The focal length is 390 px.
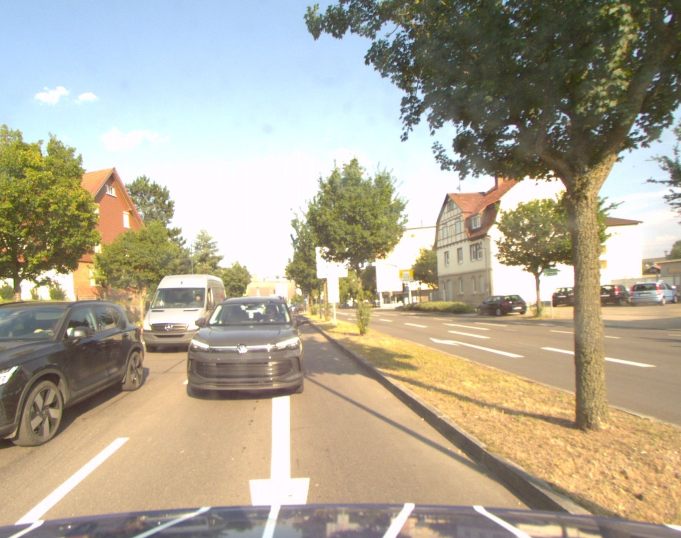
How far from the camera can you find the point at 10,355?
398cm

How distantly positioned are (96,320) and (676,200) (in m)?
19.5

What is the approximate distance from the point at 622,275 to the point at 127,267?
83077mm

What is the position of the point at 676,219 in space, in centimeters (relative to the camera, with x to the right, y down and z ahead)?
(1194, -165, 1694)

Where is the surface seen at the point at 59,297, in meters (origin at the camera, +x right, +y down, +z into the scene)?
(-22.07, 2.10, 27.65)

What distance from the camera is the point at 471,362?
999cm

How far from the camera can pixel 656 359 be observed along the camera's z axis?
10.3 meters

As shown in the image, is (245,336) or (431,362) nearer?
(245,336)

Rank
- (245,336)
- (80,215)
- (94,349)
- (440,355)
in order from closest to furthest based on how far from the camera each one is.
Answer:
(94,349), (245,336), (440,355), (80,215)

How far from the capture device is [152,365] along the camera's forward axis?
10055 mm

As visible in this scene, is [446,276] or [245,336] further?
[446,276]

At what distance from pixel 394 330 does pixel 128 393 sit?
14901 millimetres

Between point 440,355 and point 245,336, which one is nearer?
point 245,336

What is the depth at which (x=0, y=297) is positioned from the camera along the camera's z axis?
23.5 meters

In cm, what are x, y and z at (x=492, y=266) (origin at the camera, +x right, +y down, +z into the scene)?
(1239, -2, 3633)

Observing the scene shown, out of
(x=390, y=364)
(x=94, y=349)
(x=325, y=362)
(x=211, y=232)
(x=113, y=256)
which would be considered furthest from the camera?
(x=211, y=232)

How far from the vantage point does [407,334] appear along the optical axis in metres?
17.7

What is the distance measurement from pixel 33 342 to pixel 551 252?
2458 centimetres

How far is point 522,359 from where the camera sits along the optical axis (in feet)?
34.2

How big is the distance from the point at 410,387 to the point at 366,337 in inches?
317

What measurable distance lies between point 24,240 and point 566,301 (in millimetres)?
35051

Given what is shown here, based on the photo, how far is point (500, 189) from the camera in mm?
4816

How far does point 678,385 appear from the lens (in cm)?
754
